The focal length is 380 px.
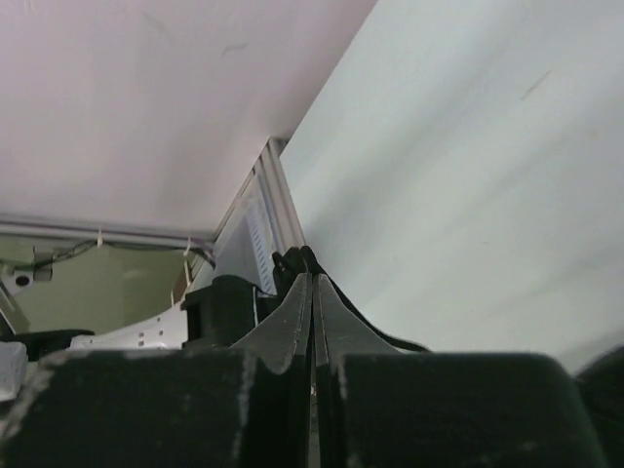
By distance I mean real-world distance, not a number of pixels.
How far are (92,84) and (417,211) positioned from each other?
44.5cm

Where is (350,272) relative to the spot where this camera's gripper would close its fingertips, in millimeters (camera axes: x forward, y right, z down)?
(293, 41, 24)

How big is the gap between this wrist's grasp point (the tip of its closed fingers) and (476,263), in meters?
0.208

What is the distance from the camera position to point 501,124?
30.1 cm

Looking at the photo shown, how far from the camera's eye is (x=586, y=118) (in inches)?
9.87

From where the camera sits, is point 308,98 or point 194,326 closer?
point 194,326

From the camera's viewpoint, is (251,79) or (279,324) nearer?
(279,324)

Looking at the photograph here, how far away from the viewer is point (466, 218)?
0.322 metres

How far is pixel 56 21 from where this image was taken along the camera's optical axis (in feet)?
1.388

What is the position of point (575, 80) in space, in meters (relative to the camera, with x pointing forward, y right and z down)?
(0.258, 0.178, -0.107)

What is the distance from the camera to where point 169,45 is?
0.478 metres

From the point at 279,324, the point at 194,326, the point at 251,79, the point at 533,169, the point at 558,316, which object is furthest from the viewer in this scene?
the point at 251,79

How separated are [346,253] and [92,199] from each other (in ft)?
1.576

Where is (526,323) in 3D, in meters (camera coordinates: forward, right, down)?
(0.272, 0.151, 0.062)

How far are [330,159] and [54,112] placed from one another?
37.9cm

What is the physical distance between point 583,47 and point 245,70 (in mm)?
411

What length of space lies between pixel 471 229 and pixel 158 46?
433 mm

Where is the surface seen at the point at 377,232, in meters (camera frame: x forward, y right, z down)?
(0.411, 0.066, -0.005)

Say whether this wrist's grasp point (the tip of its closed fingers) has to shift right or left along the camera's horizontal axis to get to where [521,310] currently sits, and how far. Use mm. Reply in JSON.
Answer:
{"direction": "right", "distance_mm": 151}

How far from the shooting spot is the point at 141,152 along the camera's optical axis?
1.986ft

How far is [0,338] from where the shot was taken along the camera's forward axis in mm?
454

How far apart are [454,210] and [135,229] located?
644mm

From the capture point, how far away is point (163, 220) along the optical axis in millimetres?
759

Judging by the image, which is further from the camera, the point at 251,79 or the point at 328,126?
the point at 251,79

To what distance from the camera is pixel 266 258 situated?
0.616m

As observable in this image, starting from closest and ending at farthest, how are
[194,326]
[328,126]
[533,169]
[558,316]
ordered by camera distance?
[558,316], [533,169], [194,326], [328,126]

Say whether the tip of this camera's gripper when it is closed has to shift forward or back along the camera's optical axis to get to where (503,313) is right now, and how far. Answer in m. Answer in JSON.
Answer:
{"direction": "forward", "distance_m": 0.138}
